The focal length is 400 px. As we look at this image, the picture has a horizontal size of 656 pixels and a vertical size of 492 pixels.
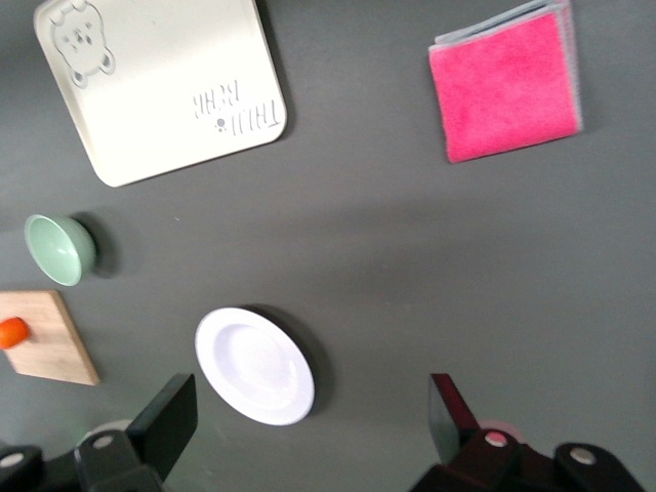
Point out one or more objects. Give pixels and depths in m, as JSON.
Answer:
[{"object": "table", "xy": [359, 410], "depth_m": 0.618}]

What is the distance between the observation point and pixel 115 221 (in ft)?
2.28

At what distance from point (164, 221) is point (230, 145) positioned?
19.8 cm

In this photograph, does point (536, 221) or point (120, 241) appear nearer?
point (536, 221)

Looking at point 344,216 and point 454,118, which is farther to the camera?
point 344,216

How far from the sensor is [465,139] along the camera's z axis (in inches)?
15.66

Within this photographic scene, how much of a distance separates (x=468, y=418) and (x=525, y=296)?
1.234 feet

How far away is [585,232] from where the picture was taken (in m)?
0.40

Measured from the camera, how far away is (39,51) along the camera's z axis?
2.043 feet

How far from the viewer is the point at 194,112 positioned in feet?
1.77

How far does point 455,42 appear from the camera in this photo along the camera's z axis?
375mm

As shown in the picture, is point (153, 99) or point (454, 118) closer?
point (454, 118)

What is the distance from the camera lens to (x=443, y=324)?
1.654ft

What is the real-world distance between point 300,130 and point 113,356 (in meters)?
0.69

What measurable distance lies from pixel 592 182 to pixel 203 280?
553mm

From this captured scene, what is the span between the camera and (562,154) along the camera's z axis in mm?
384

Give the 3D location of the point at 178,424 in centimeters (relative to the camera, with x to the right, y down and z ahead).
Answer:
(-5.3, 6.1, 13.6)

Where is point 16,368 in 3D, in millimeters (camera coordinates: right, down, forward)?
(-859, 331, 1073)
